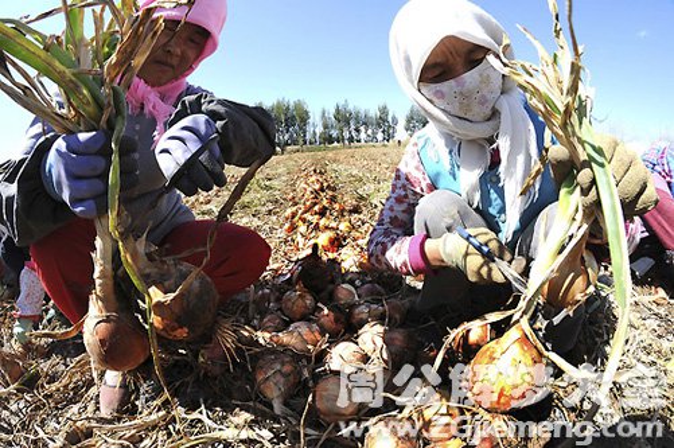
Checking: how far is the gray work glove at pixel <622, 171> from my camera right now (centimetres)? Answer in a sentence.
The gray work glove at pixel <622, 171> has a depth from the camera of 58.6 cm.
